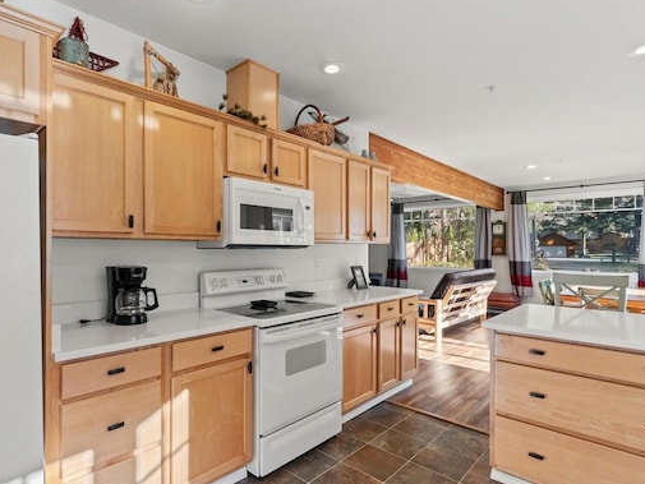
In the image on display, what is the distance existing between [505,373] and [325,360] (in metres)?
1.05

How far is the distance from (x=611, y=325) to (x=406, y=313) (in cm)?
154

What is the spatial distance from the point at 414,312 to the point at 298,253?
1.23 m

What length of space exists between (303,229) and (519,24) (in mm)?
1770

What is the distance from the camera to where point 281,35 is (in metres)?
2.21

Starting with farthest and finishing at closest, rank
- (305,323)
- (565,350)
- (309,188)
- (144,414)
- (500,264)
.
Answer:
1. (500,264)
2. (309,188)
3. (305,323)
4. (565,350)
5. (144,414)

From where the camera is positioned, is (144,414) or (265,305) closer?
(144,414)

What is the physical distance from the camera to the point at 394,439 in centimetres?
261

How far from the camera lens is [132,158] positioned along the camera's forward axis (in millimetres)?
1855

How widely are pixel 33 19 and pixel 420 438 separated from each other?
3.13 metres

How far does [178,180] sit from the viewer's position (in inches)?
81.2

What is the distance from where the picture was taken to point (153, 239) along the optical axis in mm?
2006

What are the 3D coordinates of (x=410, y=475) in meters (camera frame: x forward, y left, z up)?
(2.20, -0.51, -1.38)

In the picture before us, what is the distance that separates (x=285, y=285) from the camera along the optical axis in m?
3.00

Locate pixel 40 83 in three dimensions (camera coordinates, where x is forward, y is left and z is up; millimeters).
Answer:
(1344, 1084, 607)

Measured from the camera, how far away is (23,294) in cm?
116

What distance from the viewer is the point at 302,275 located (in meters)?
3.28

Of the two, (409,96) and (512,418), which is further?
(409,96)

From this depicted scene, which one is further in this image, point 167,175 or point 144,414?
point 167,175

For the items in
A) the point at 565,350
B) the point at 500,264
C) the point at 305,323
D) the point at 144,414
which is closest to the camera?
the point at 144,414

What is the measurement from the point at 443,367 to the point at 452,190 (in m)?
2.84

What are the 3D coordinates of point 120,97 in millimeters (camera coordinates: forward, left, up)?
(1815, 1031, 734)

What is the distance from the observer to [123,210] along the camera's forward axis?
1.82m
